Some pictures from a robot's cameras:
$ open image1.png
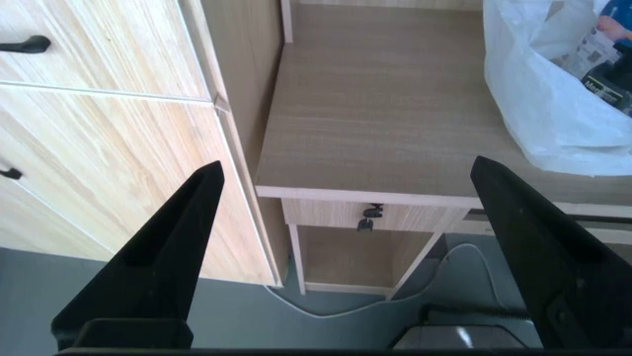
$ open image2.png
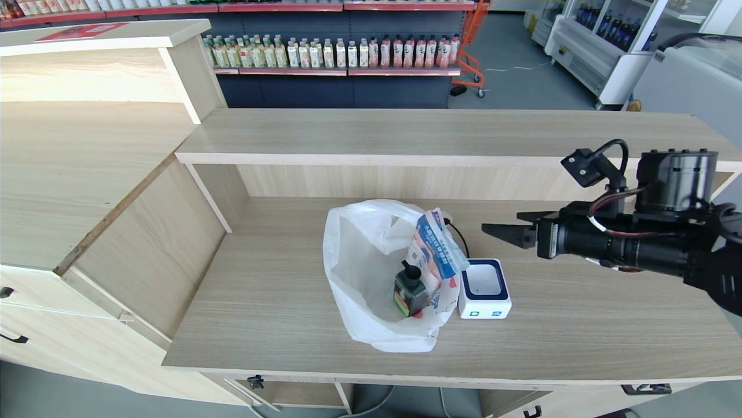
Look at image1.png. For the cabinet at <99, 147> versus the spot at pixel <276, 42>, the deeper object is the spot at pixel <276, 42>.
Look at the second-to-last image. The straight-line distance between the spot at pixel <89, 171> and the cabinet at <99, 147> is 9.6 centimetres.
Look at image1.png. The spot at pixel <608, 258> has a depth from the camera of 7.9 centimetres.
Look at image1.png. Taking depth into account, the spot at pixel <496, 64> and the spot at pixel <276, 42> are 36.6 centimetres apart.
